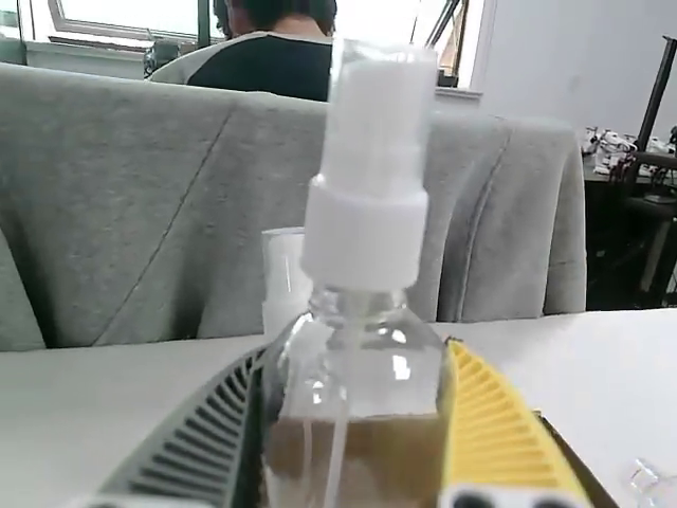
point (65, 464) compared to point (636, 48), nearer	point (65, 464)
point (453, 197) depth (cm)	39
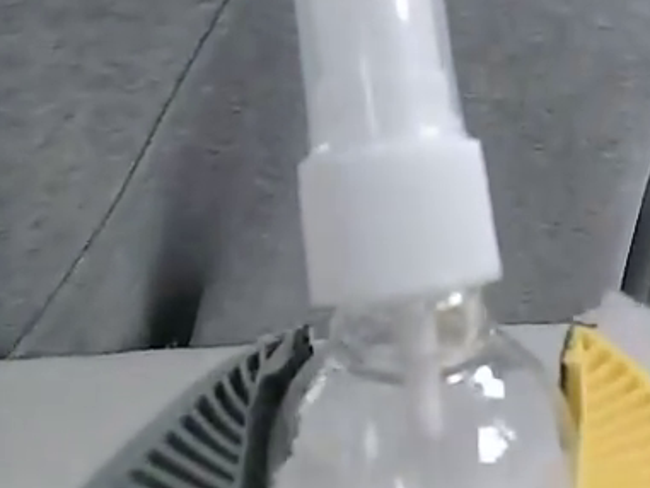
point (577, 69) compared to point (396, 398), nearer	point (396, 398)
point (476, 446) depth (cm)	12
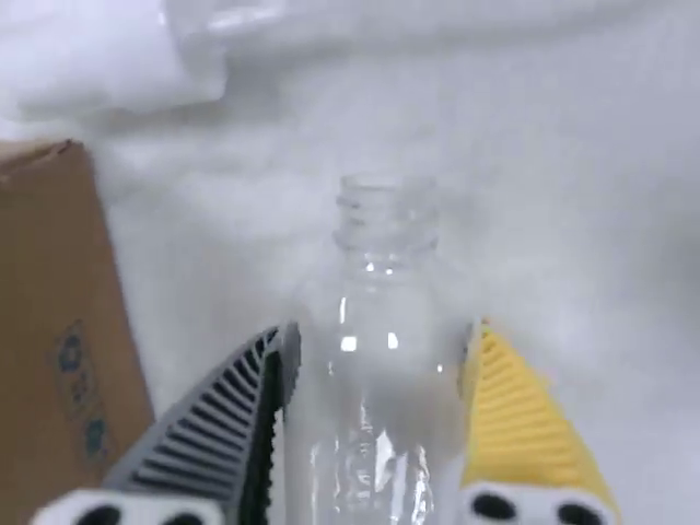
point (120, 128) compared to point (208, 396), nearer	point (208, 396)
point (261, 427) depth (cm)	10
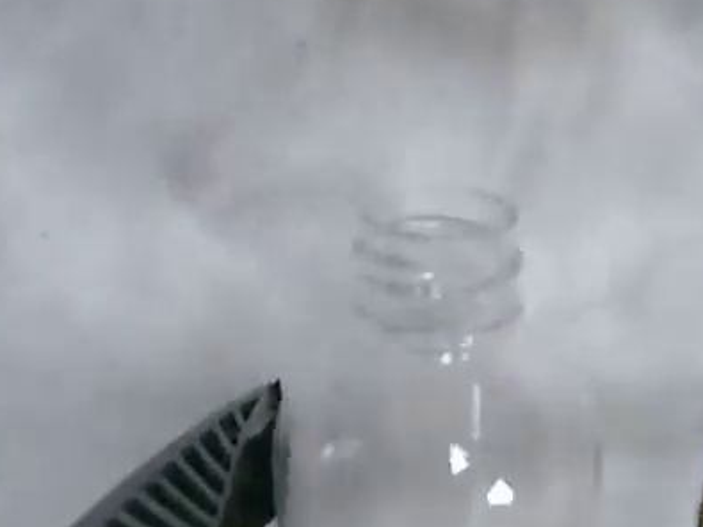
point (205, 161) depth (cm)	12
